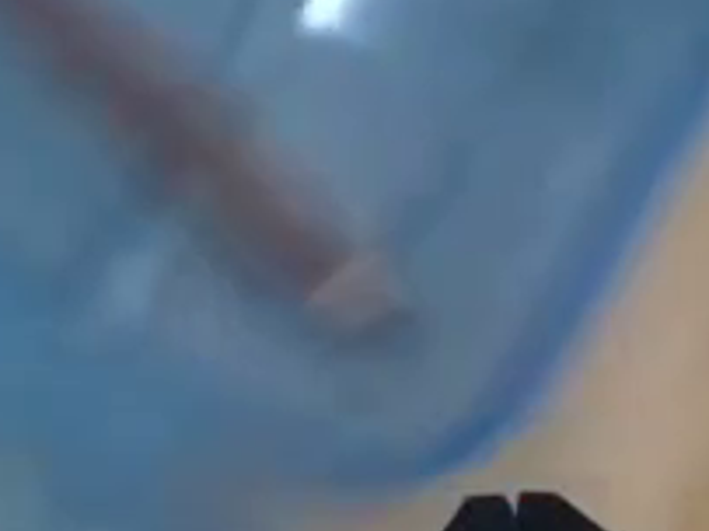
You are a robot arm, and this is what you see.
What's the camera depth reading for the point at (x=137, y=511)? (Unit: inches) The camera is separated from the point at (x=137, y=511) by 7.0 inches.
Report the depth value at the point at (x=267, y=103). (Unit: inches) The point at (x=267, y=103) has a depth from the camera of 8.0 inches.
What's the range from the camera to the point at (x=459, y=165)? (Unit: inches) The depth at the point at (x=459, y=165) is 8.0 inches.
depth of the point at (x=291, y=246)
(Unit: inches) The distance between the lens and the point at (x=291, y=246) is 7.7 inches.
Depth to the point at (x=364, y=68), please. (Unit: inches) The distance from the camera to the point at (x=364, y=68) is 8.2 inches.
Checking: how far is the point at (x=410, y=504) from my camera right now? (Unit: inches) Looking through the camera, the point at (x=410, y=504) is about 7.1 inches away.
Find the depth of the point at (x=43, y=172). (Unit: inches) The camera's distance to the point at (x=43, y=172) comes out to 7.7 inches.
